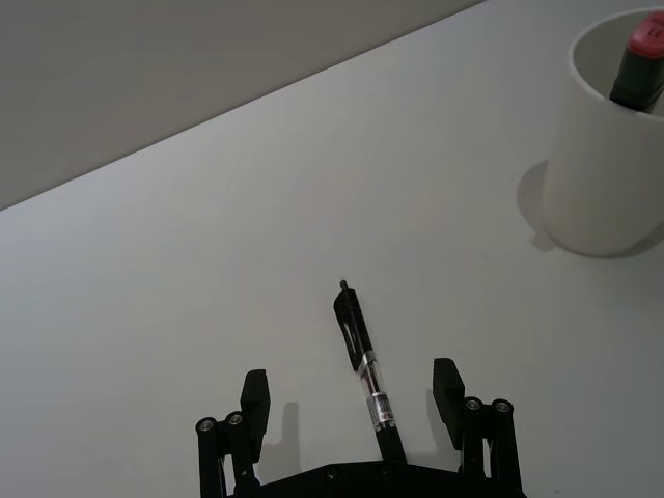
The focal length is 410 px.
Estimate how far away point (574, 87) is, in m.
0.18
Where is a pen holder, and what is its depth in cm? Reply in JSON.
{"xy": [603, 194], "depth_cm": 20.5}
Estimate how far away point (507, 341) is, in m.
0.23
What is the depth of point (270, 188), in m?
0.32
